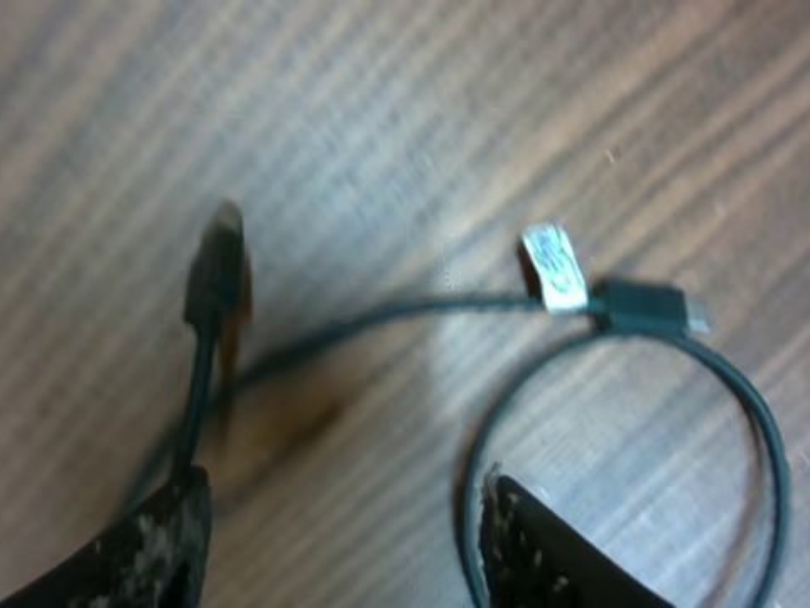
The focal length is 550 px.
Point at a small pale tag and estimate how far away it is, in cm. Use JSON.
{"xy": [552, 271], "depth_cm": 12.8}
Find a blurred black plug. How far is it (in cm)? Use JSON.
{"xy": [213, 279], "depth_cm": 13.3}
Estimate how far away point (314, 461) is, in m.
0.14
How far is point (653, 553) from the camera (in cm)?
14.0
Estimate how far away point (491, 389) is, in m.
0.14
